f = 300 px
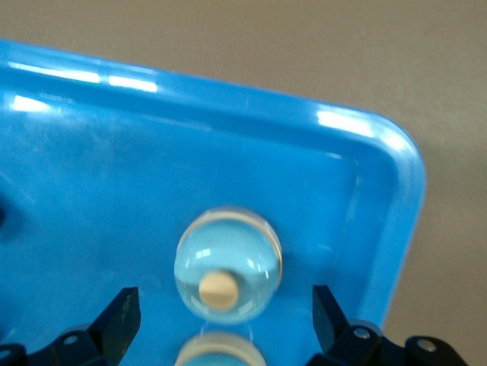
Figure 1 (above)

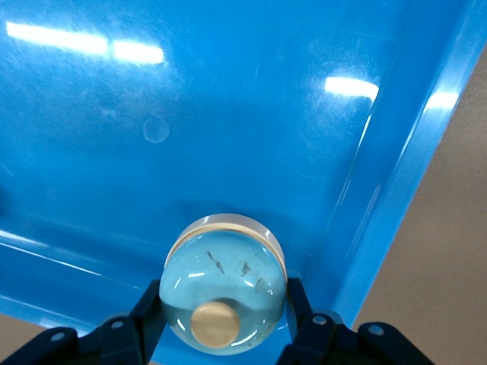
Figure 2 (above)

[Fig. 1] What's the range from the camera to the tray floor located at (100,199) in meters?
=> 0.189 m
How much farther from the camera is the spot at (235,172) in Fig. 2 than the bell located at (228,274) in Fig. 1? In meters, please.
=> 0.025 m
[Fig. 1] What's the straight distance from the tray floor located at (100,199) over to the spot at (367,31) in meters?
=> 0.189 m
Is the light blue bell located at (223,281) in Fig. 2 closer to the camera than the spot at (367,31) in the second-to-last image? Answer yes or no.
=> yes
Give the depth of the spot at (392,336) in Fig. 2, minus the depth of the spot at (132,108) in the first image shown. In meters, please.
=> -0.073 m
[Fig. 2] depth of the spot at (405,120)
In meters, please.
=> 0.136 m
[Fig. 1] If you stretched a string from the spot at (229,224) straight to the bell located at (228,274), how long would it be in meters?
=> 0.027 m
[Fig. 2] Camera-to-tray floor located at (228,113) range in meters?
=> 0.166 m
